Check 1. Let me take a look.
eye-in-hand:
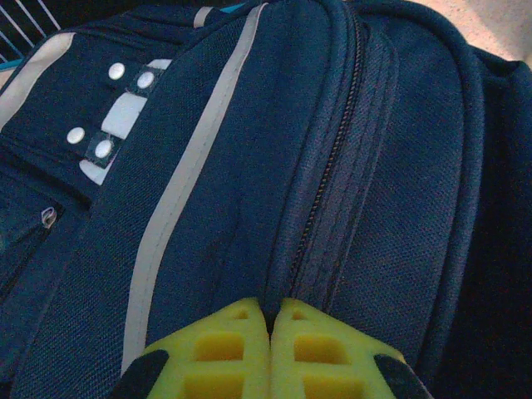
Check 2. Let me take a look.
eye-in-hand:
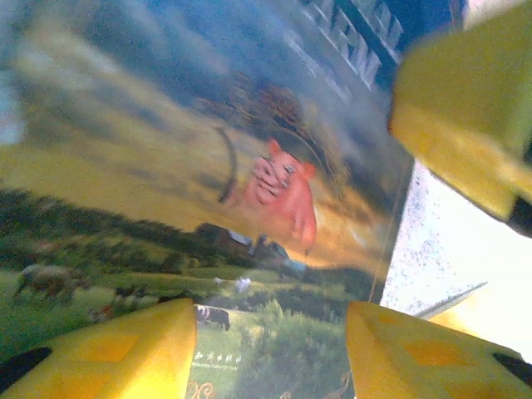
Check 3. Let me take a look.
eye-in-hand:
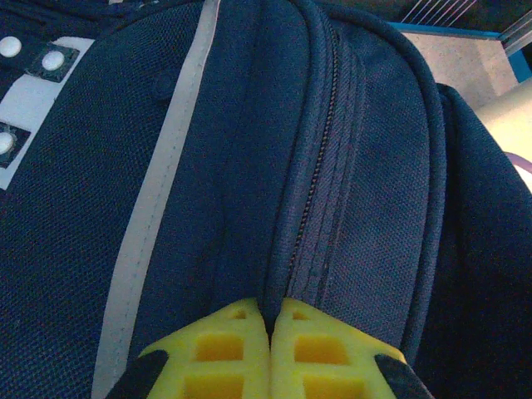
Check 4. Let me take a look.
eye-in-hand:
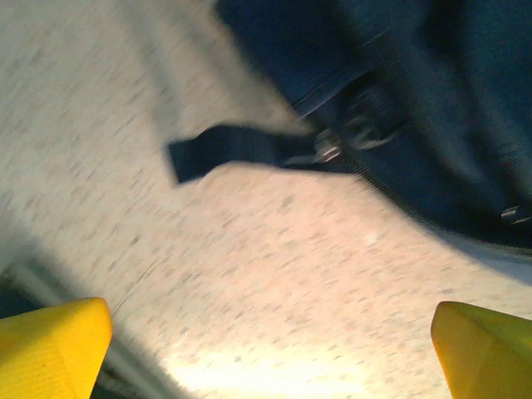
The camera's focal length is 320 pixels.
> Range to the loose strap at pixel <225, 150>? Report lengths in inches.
It's roughly 6.9 in from the lens.
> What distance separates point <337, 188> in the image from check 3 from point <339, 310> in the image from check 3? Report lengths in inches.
1.5 in
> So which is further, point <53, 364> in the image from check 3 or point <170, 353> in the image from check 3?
Point <53, 364> in the image from check 3 sits farther back.
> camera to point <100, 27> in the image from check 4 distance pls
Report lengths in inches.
Its depth is about 7.1 in.
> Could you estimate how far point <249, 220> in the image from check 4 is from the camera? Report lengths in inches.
Looks like 7.9 in.
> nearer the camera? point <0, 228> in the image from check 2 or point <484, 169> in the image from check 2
Point <0, 228> in the image from check 2 is the nearer one.
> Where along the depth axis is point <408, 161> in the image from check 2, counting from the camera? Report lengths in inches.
Its depth is about 6.3 in.
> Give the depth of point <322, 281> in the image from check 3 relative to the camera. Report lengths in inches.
Maybe 3.6 in.
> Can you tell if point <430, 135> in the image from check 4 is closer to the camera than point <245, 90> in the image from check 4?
yes
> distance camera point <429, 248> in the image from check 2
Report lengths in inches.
Estimated at 7.8 in.
